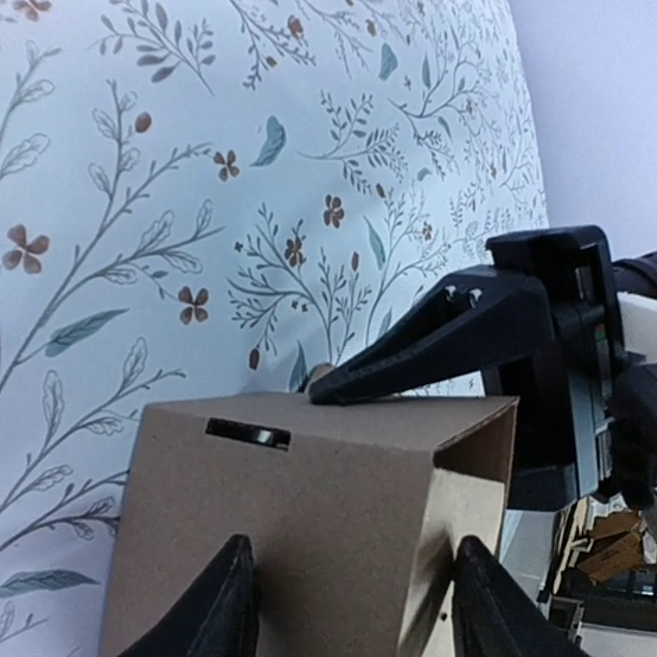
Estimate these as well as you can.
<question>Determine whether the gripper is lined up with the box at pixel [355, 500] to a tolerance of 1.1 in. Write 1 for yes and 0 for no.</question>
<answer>1</answer>
